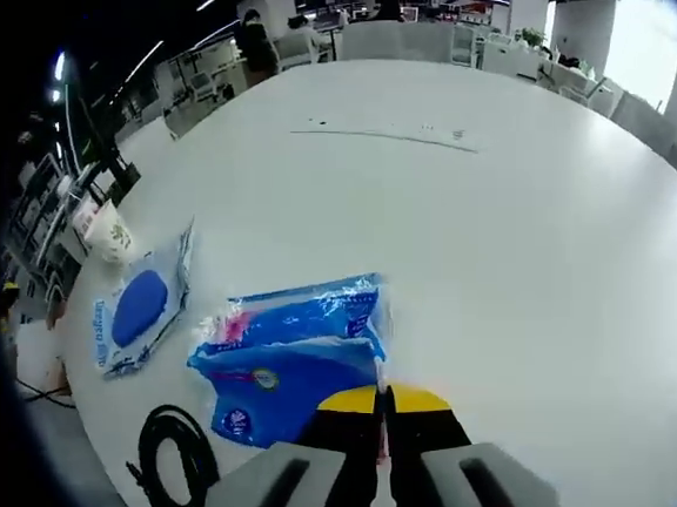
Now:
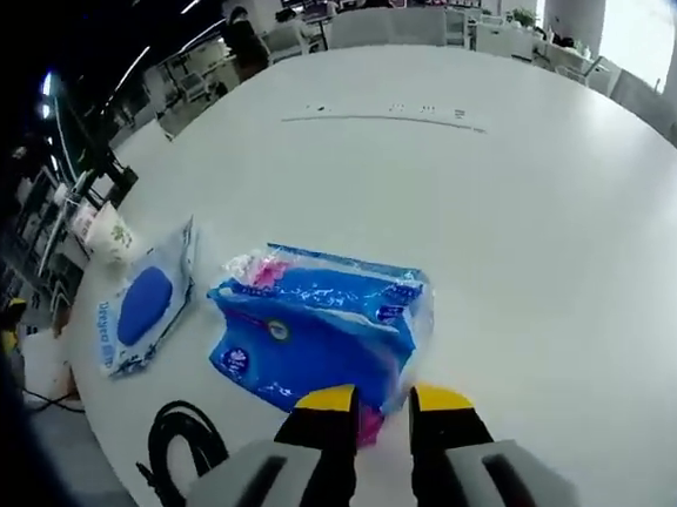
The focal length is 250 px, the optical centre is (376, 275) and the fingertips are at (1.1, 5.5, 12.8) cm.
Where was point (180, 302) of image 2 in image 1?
[175, 308]
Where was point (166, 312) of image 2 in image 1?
[161, 317]
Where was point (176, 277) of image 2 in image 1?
[172, 283]
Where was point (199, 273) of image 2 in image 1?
[195, 280]
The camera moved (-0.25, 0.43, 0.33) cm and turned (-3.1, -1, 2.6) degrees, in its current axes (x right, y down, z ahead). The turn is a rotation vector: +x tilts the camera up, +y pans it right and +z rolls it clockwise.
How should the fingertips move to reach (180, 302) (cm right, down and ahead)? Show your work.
Same point in image 1: (175, 308)
Lens distortion: too large to triangulate
Estimated depth ≈ 16.2 cm
Right of the camera ≈ -16.7 cm
Down from the camera ≈ 2.3 cm
From the fingertips = (right, down, depth) - fingertips = (-16.7, 2.3, 16.2) - (1.1, 5.5, 12.8) = (-17.8, -3.2, 3.4) cm
If I closed now, would that point be between the fingertips? no
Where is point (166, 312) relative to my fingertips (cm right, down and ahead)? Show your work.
Same point in image 1: (161, 317)
Lens distortion: too large to triangulate
Estimated depth ≈ 16.3 cm
Right of the camera ≈ -19.0 cm
Down from the camera ≈ 3.4 cm
From the fingertips = (right, down, depth) - fingertips = (-19.0, 3.4, 16.3) - (1.1, 5.5, 12.8) = (-20.1, -2.1, 3.5) cm
If I closed now, would that point be between the fingertips? no
